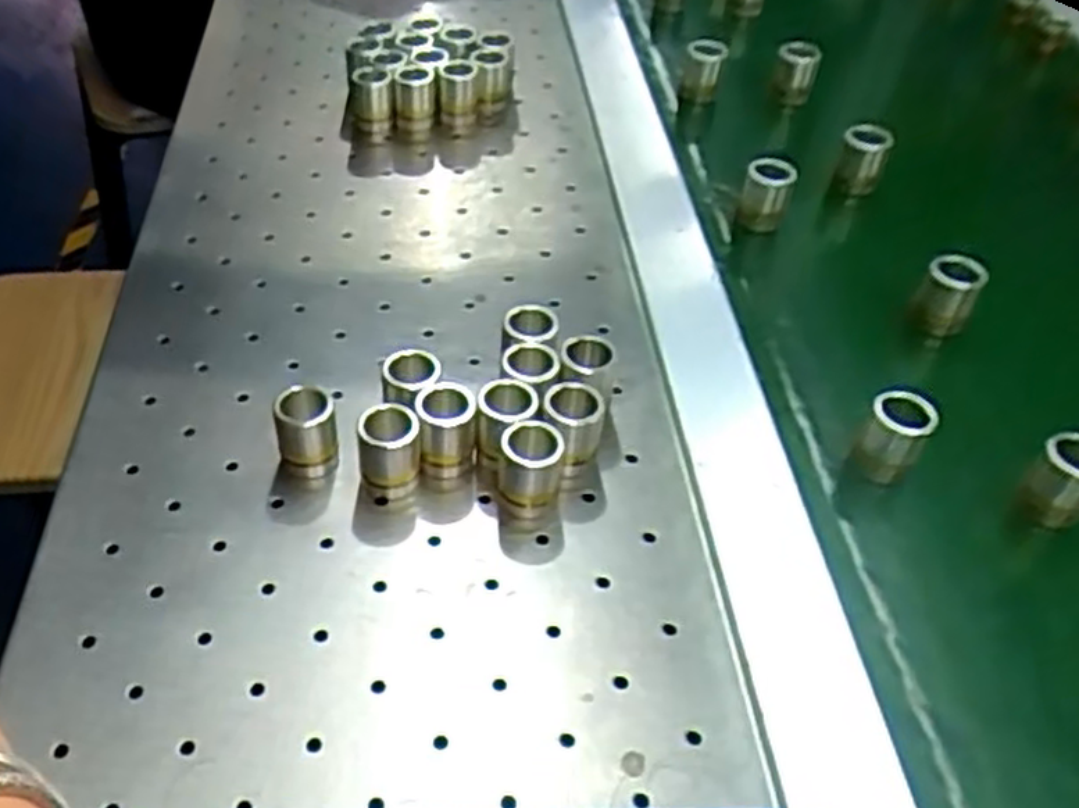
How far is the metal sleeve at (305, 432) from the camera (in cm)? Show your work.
Opposite edges: (300, 384), (310, 479)
Real span ≈ 3.6 cm
Span in the image = √((310 − 300)² + (479 − 384)²) = 96 px
Focal length ≈ 1000 px
Depth = focal length × real span / span in the image = 1000 × 3.6 / 96 = 37.5 cm
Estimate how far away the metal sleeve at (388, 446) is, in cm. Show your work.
Opposite edges: (388, 403), (388, 501)
Real span ≈ 3.6 cm
Span in the image = 501 − 403 = 98 px
Depth = focal length × real span / span in the image = 1000 × 3.6 / 98 = 36.7 cm
